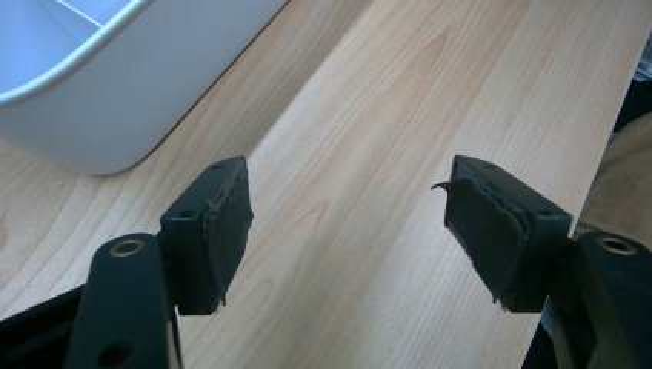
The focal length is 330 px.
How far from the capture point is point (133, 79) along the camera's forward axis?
0.449ft

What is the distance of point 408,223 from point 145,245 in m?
0.14

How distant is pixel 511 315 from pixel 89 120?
213 millimetres

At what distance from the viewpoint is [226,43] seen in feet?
0.60

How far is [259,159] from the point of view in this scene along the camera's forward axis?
7.38 inches

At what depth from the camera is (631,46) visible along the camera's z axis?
0.23 meters

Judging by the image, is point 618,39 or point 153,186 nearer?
point 153,186

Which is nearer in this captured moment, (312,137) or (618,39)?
(312,137)

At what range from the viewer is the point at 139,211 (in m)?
0.17

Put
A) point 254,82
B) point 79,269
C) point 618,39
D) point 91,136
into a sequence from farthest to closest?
point 618,39, point 254,82, point 79,269, point 91,136

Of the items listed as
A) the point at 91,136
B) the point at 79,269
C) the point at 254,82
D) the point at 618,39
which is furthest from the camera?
the point at 618,39

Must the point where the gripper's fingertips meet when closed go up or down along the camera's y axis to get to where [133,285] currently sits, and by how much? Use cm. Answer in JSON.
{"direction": "down", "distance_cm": 2.2}

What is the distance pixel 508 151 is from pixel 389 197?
8.0cm

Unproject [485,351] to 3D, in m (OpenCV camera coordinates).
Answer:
(0.078, 0.082, 0.163)

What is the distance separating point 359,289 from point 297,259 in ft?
0.11

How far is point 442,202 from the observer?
0.610 feet

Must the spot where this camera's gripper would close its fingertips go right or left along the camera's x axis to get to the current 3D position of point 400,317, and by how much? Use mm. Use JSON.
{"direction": "right", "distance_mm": 32}

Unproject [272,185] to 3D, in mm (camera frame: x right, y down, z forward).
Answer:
(-29, 0, 183)

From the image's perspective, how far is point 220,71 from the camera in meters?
0.20

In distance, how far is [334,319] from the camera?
0.16 metres

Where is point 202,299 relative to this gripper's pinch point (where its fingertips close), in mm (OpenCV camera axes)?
(-32, 30, -33)

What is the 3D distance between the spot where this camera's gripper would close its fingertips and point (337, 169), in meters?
0.08

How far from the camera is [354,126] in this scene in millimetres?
197

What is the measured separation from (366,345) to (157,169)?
142mm

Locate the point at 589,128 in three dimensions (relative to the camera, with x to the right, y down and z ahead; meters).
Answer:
(0.165, -0.035, 0.207)

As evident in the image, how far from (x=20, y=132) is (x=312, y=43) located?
15.7 centimetres
